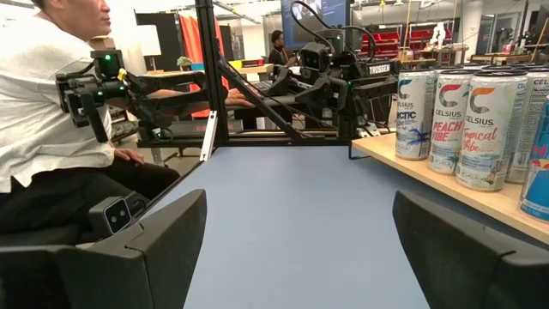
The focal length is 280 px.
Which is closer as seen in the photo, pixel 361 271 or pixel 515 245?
pixel 515 245

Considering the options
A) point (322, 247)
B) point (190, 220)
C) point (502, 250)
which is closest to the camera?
point (502, 250)

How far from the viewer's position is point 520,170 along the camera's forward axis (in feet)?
1.276

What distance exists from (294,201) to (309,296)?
0.223m

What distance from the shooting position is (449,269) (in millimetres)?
76

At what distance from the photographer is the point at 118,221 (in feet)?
1.389

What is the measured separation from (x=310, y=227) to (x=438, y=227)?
1.241ft

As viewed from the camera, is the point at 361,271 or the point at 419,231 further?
the point at 361,271

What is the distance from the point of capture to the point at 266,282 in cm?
34.0

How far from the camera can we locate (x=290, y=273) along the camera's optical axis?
13.91 inches

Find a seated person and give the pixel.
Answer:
(51, 112)

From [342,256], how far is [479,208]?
7.70 inches

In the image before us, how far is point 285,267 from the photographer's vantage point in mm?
364

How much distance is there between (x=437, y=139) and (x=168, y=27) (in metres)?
4.007

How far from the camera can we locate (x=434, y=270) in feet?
0.271

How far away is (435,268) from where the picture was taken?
82 mm

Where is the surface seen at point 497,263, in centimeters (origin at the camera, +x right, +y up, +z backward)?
(4.9, -2.4, -6.2)

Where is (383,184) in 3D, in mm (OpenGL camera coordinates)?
(213, -57, -565)
